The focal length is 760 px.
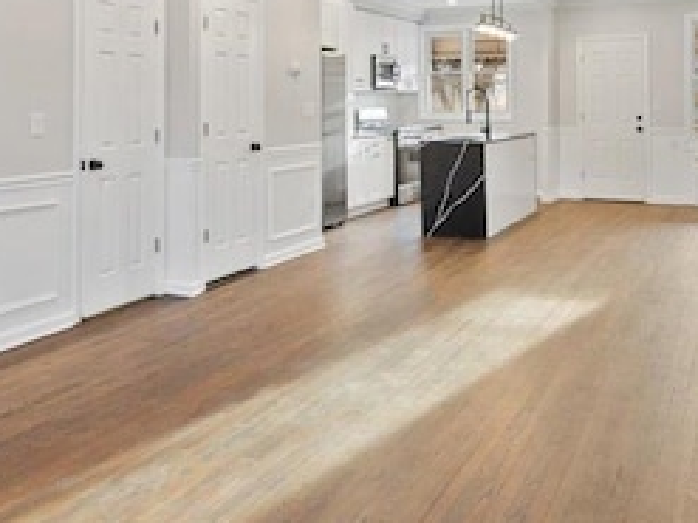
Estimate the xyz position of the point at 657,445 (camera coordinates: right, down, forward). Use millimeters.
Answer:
(1161, 662, 2944)

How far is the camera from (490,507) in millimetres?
2577

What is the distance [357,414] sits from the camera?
3.29 m

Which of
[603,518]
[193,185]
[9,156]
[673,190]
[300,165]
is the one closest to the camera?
[603,518]

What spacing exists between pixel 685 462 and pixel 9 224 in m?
3.54

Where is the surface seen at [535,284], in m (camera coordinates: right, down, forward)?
(1.32, 0.12, 5.38)

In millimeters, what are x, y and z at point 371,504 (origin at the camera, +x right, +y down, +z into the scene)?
(82, 751, 2611)

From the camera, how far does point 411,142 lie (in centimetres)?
963

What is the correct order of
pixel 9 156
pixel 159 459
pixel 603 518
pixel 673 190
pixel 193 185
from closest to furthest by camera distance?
pixel 603 518 → pixel 159 459 → pixel 9 156 → pixel 193 185 → pixel 673 190

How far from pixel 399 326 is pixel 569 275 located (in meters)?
1.79

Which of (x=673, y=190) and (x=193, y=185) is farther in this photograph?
(x=673, y=190)

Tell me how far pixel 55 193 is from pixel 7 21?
3.34 feet

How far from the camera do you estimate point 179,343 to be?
4328 millimetres

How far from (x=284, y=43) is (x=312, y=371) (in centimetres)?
327

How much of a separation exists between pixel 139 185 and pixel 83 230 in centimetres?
52

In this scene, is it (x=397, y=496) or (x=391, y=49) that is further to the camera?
(x=391, y=49)

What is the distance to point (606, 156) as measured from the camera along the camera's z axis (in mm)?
9411

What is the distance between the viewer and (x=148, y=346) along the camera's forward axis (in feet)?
14.1

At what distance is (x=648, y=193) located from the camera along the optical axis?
30.2ft

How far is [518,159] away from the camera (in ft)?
25.9

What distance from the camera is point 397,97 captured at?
9.91m

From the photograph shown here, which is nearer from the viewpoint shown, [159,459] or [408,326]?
[159,459]

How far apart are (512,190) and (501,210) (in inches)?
18.8
